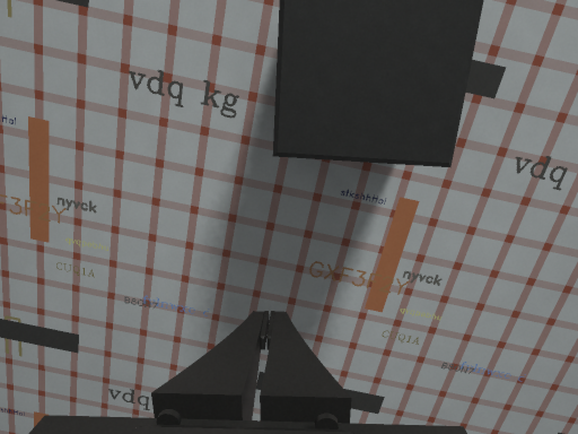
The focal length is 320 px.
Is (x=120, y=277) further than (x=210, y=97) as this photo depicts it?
Yes

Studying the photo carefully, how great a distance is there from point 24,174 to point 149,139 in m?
0.058

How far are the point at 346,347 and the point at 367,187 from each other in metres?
0.078

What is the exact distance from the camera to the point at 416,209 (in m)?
0.134

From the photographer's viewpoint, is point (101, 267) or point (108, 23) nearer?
point (108, 23)

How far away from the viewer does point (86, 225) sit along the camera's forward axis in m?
0.142

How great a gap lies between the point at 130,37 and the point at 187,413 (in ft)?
0.417

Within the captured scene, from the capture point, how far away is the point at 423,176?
131mm

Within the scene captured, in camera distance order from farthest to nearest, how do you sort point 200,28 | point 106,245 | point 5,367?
point 5,367, point 106,245, point 200,28

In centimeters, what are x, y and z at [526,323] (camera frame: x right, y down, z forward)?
(10.9, 4.9, 14.7)

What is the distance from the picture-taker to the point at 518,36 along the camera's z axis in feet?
0.379

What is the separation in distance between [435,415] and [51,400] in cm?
20.1

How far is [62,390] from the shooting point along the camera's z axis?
16.8 centimetres

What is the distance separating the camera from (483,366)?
154mm

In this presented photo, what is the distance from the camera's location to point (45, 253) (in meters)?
0.147

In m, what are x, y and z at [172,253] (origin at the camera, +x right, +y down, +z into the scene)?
(-0.052, 0.016, 0.144)

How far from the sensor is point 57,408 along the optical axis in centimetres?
17.2
